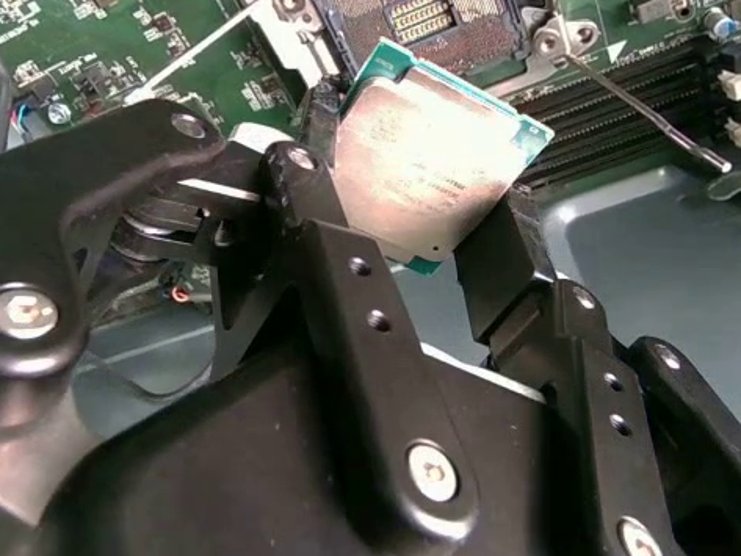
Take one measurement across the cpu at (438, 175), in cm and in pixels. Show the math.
Actual size ≈ 4.2 cm
Opposite edges: (338, 119), (493, 206)
Apparent size = √((493 − 338)² + (206 − 119)²) = 178 px
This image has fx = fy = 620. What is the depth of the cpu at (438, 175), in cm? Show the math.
Depth = focal length × actual size / apparent size = 620 × 4.2 / 178 = 14.6 cm
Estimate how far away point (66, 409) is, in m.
0.065
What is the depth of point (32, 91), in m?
0.220
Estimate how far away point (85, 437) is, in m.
0.064
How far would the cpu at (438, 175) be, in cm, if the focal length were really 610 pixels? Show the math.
Depth = focal length × actual size / apparent size = 610 × 4.2 / 178 = 14.4 cm
